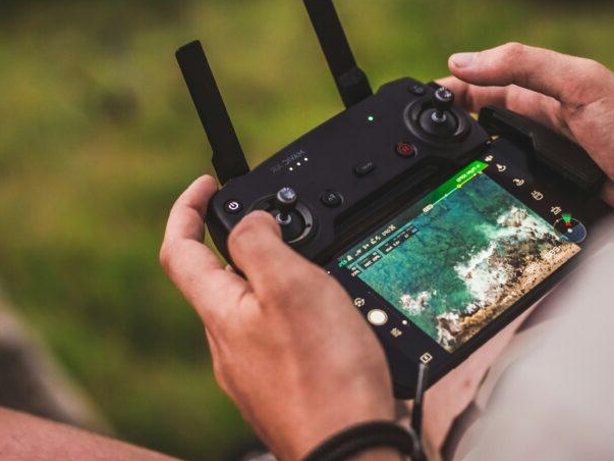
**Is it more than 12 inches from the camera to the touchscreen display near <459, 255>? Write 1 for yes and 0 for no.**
1

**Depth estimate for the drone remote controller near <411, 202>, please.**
21.4 inches

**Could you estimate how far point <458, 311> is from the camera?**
19.9 inches

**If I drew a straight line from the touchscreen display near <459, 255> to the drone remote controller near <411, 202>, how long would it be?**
1.6 inches

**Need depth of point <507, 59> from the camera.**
22.0 inches

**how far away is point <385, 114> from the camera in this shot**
22.4 inches

